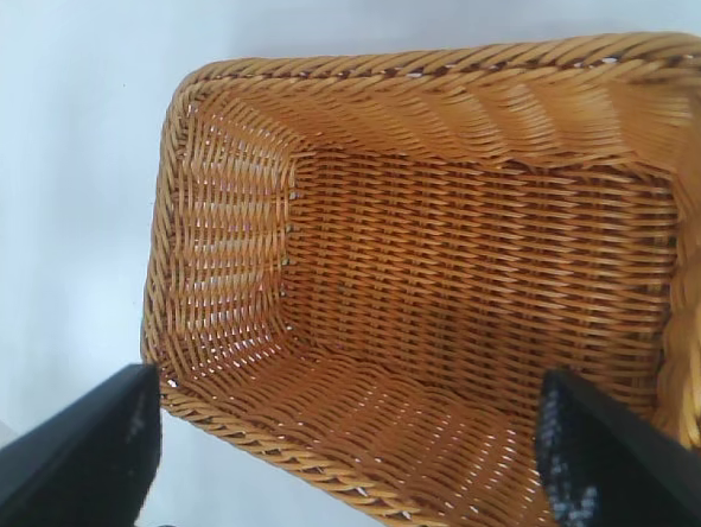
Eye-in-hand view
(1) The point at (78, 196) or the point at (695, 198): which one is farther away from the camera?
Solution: the point at (78, 196)
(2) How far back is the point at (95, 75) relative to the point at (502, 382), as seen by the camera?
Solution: 20.4 centimeters
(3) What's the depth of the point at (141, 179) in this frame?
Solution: 46.0 centimeters
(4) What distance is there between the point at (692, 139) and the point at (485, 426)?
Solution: 15.2 centimeters
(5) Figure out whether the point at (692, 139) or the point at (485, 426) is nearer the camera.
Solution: the point at (692, 139)
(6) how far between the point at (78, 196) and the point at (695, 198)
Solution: 45.2 centimeters
